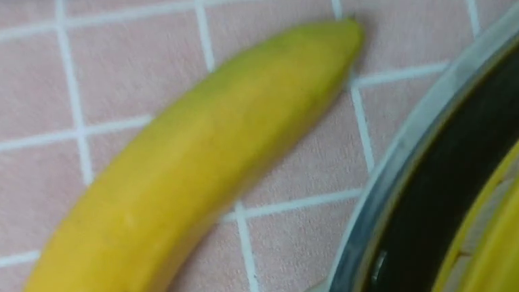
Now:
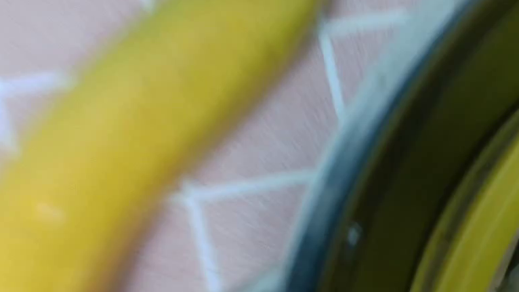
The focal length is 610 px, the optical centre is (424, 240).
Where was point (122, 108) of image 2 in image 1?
[195, 138]
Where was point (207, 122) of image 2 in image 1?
[260, 152]
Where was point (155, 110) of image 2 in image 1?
[220, 141]
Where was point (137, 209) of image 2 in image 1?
[198, 222]
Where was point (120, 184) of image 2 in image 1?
[188, 200]
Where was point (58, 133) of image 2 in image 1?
[142, 157]
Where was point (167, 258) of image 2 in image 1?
[216, 267]
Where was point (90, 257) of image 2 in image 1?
[159, 260]
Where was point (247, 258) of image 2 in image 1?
[284, 269]
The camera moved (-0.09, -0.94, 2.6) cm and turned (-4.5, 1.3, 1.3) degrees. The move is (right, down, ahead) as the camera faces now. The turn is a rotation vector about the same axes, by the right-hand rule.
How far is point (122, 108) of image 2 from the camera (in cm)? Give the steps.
Same point in image 1: (195, 138)
Lens distortion: small
Without the rotation = (195, 138) rotated by (4.5, -1.3, -1.3) degrees = (172, 92)
Parallax in x = 172 - 122 = 50 px
Pixels from centre = 172 - 424 = -252 px
Depth = (focal length × move right - pixels from centre × move ahead) / parallax = (610 × (-0.09) - (-252) × 2.6) / 50 = (-54.9 - (-655.2)) / 50 = 600.3 / 50 = 12.0 cm
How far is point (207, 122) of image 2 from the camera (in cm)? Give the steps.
Same point in image 1: (260, 152)
Lens distortion: small
Without the rotation = (260, 152) rotated by (4.5, -1.3, -1.3) degrees = (240, 106)
Parallax in x = 240 - 207 = 33 px
Pixels from centre = 240 - 424 = -184 px
Depth = (focal length × move right - pixels from centre × move ahead) / parallax = (610 × (-0.09) - (-184) × 2.6) / 33 = (-54.9 - (-478.4)) / 33 = 423.5 / 33 = 12.8 cm
